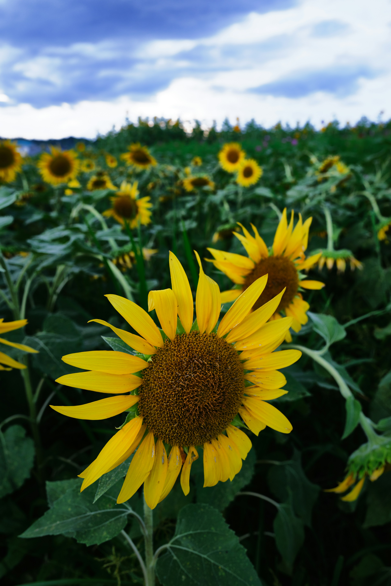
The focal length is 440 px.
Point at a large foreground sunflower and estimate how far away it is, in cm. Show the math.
Position in the image: (184, 386)
Endpoints: (84, 488), (265, 275)
Span in the image = √((265 − 84)² + (488 − 275)²) = 280 px
Real span ≈ 19.8 cm
Distance = focal length × real span / span in the image = 440 × 19.8 / 280 = 31.1 cm
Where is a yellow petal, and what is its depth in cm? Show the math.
Position in the image: (98, 408)
Endpoints: (51, 408), (137, 401)
Span in the image = √((137 − 51)² + (408 − 401)²) = 86 px
Real span ≈ 5.7 cm
Distance = focal length × real span / span in the image = 440 × 5.7 / 86 = 29.2 cm
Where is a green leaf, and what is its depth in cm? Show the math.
Position in the image: (81, 515)
Endpoints: (19, 536), (128, 510)
Span in the image = √((128 − 19)² + (536 − 510)²) = 112 px
Real span ≈ 8.9 cm
Distance = focal length × real span / span in the image = 440 × 8.9 / 112 = 35.0 cm
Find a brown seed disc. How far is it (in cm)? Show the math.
Position in the image: (192, 389)
Endpoints: (164, 440), (219, 339)
Span in the image = √((219 − 164)² + (440 − 339)²) = 115 px
Real span ≈ 8.1 cm
Distance = focal length × real span / span in the image = 440 × 8.1 / 115 = 31.0 cm
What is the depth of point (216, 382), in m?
0.308
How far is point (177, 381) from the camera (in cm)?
30.0
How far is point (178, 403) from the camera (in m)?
0.299
